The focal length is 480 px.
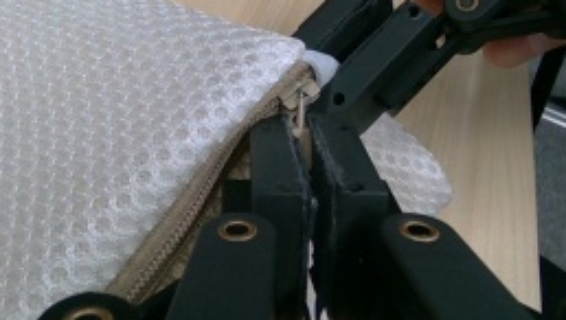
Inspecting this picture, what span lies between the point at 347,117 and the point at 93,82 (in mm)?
62

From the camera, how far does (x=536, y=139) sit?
118.7cm

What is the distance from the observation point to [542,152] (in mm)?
1168

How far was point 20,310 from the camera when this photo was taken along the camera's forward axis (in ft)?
0.256

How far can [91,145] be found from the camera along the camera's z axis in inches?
3.94

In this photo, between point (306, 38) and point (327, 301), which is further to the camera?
point (306, 38)

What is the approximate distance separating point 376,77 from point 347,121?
1.2 centimetres

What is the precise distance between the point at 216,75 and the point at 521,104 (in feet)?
0.628

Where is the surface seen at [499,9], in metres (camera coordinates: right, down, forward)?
(0.049, -0.034, 0.109)

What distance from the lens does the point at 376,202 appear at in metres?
0.075

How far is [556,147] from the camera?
1.187 metres

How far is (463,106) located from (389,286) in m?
0.186

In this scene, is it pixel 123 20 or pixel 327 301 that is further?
pixel 123 20

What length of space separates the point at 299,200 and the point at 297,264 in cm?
1.1

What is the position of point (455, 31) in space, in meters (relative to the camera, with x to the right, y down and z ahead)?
(0.041, -0.031, 0.113)

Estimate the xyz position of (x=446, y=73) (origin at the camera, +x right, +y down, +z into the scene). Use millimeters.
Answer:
(83, -44, 244)

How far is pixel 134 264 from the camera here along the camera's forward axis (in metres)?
0.093

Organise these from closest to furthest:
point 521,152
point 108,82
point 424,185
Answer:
point 108,82, point 424,185, point 521,152

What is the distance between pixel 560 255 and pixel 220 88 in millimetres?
1106

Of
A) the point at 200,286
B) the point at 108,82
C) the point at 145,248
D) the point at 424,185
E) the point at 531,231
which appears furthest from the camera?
the point at 531,231

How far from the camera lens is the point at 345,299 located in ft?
0.262

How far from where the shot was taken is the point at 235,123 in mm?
92

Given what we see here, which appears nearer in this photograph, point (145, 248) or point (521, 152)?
point (145, 248)
